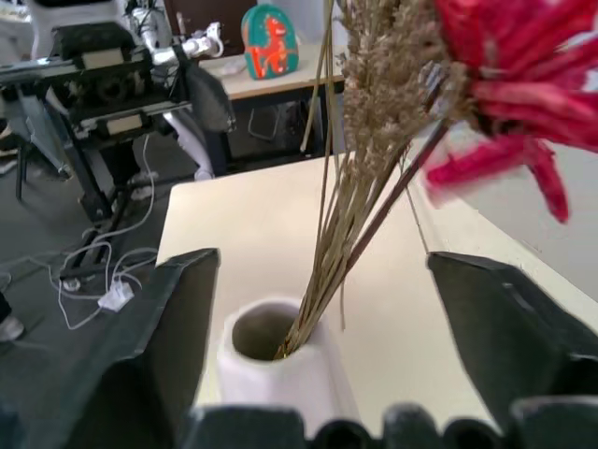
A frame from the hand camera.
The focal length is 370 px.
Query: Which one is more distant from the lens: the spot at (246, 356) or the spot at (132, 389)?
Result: The spot at (246, 356), I'd say.
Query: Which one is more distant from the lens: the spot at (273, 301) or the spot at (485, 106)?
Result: The spot at (273, 301), I'd say.
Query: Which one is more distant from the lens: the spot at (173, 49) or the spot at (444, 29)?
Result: The spot at (173, 49), I'd say.
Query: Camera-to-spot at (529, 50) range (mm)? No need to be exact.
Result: Approximately 71 mm.
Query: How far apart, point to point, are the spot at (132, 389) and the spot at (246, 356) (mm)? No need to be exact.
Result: Straight line: 77 mm.
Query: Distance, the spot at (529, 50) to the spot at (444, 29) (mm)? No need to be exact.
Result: About 17 mm, straight-line.
